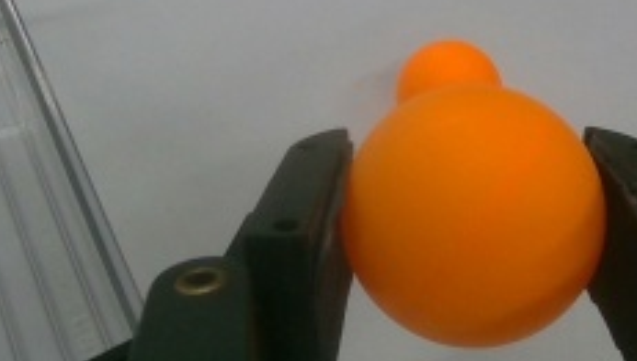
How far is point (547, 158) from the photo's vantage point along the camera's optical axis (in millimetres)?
69

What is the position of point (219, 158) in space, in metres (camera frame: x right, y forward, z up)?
(-0.034, 0.220, 0.008)

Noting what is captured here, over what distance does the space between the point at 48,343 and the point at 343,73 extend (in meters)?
0.140

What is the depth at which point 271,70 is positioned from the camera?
0.806 feet

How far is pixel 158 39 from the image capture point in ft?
0.819

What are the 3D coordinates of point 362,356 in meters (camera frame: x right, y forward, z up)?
(0.014, 0.183, -0.053)

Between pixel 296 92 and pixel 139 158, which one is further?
pixel 296 92

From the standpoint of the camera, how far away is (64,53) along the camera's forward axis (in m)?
0.241

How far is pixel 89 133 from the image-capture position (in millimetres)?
222

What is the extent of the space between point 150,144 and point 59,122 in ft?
0.106

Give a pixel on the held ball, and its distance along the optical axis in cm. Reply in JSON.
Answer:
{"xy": [475, 219], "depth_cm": 6.7}

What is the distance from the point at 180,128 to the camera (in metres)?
0.226

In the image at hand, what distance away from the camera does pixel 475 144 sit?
0.221 ft

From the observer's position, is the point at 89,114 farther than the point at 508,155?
Yes

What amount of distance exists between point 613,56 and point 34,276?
0.254 m

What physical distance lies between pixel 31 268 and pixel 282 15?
14.0cm

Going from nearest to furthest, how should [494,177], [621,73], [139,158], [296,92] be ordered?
1. [494,177]
2. [139,158]
3. [296,92]
4. [621,73]

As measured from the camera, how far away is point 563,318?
194mm
